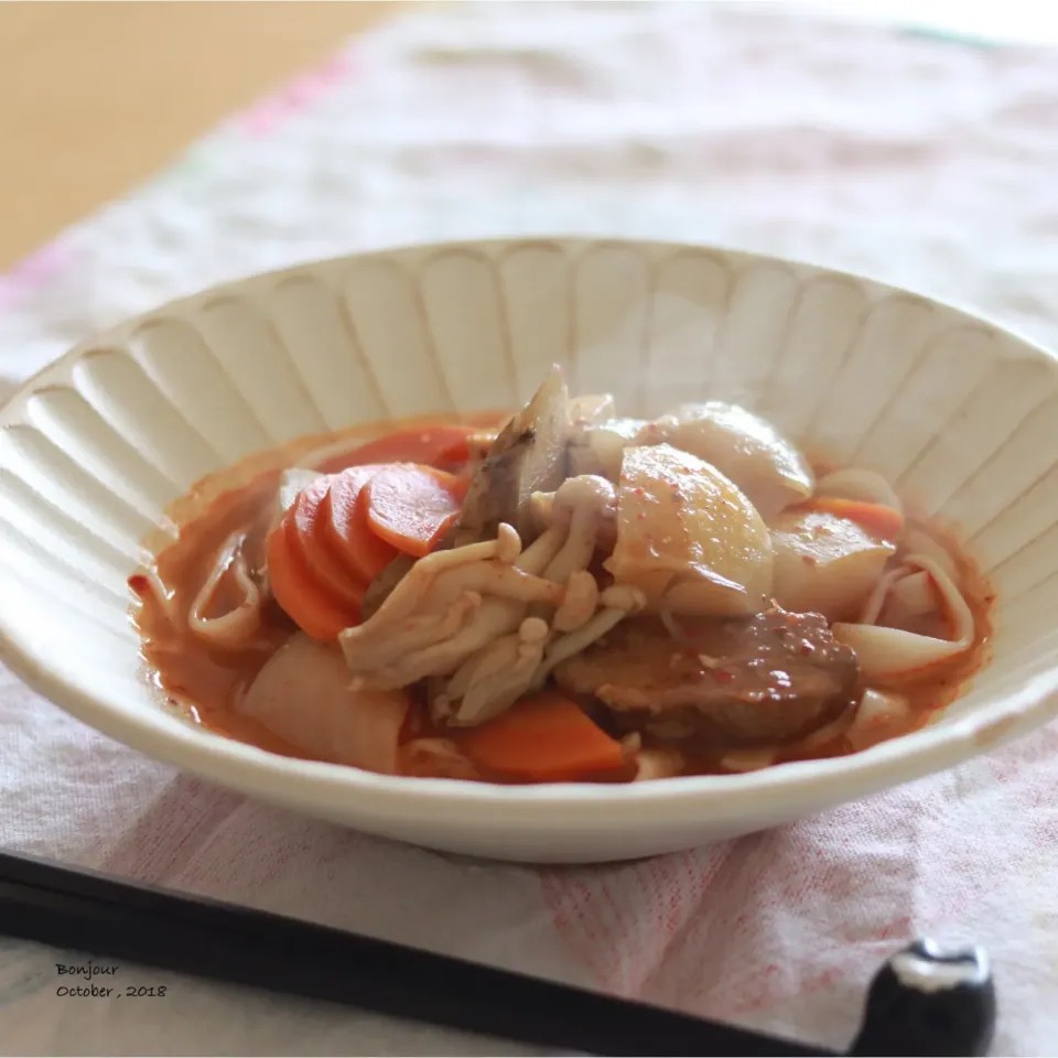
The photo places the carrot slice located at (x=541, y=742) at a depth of 11.4 inches.
